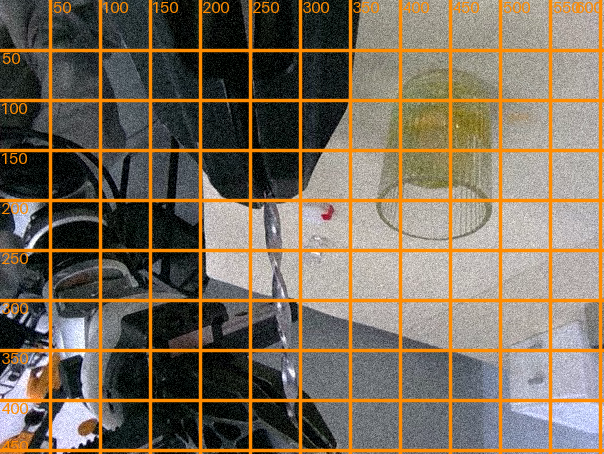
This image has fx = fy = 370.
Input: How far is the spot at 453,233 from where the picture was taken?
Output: Measured from the camera, the spot at 453,233 is 25.5 cm away.
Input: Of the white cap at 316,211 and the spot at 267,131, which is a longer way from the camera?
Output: Out of the white cap at 316,211 and the spot at 267,131, the one further from the camera is the white cap at 316,211.
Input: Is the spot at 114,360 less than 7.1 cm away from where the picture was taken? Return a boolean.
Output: false
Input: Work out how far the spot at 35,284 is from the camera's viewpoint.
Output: The distance from the camera to the spot at 35,284 is 25.5 cm.
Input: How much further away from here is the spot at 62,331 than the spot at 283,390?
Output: Relative to the spot at 283,390, the spot at 62,331 is further back by 8.5 cm.
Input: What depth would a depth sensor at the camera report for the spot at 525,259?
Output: The camera sees the spot at 525,259 at a depth of 42.2 cm.
